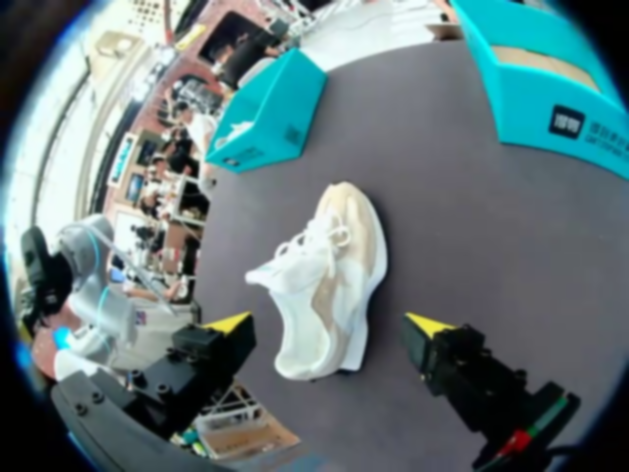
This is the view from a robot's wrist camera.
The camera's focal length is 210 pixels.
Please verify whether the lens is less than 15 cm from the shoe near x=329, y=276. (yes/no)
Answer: No.
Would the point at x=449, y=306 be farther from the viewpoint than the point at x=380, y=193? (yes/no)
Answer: No.
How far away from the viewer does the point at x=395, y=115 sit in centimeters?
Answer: 31.3 cm.
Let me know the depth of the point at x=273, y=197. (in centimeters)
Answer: 49.1 cm.
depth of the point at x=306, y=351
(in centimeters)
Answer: 24.4 cm.
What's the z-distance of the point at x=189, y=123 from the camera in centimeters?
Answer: 165.0 cm.
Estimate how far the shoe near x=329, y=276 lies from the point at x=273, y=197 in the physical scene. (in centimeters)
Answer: 33.5 cm.
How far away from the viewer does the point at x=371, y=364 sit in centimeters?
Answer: 26.6 cm.
